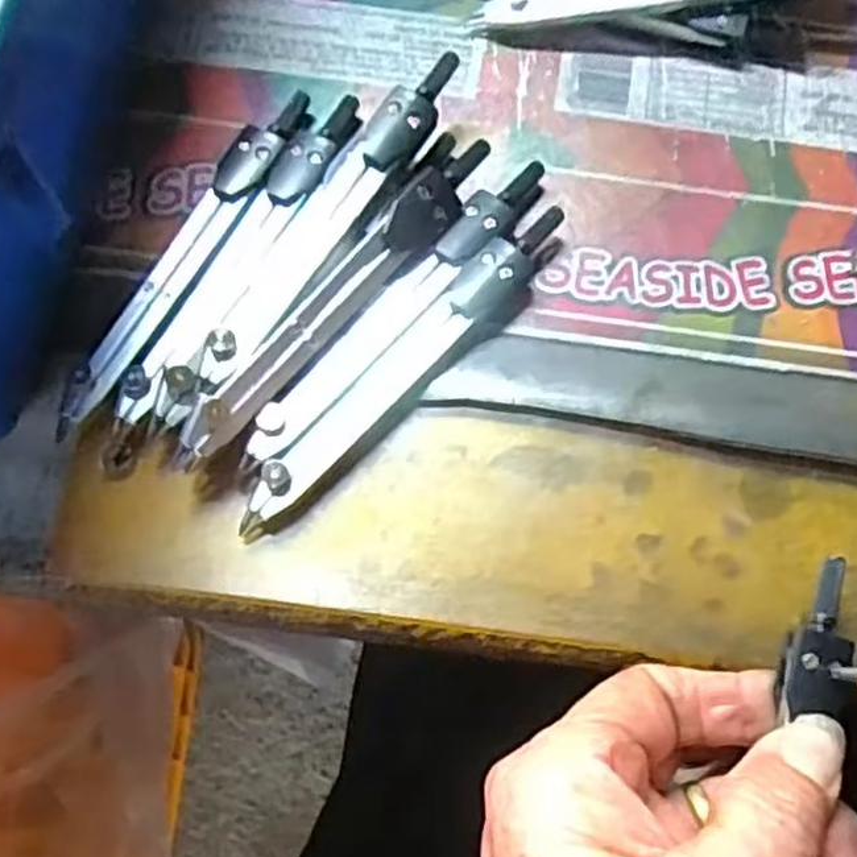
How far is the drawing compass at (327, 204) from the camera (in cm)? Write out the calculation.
Endpoints: (456, 53), (208, 383)
Physical span ≈ 10.8 cm
Span in the image = √((456 - 208)² + (383 - 53)²) = 413 px
Focal length ≈ 840 px
Depth = focal length × physical span / span in the image = 840 × 10.8 / 413 = 22.0 cm
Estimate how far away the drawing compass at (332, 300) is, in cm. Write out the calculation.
Endpoints: (483, 140), (185, 467)
Physical span ≈ 11.2 cm
Span in the image = √((483 - 185)² + (467 - 140)²) = 442 px
Depth = focal length × physical span / span in the image = 840 × 11.2 / 442 = 21.3 cm
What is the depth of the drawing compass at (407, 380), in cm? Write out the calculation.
Endpoints: (240, 525), (565, 215)
Physical span ≈ 11.4 cm
Span in the image = √((565 - 240)² + (525 - 215)²) = 449 px
Depth = focal length × physical span / span in the image = 840 × 11.4 / 449 = 21.3 cm
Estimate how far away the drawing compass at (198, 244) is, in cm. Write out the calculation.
Endpoints: (296, 91), (58, 440)
Physical span ≈ 11.3 cm
Span in the image = √((296 - 58)² + (440 - 91)²) = 422 px
Depth = focal length × physical span / span in the image = 840 × 11.3 / 422 = 22.5 cm
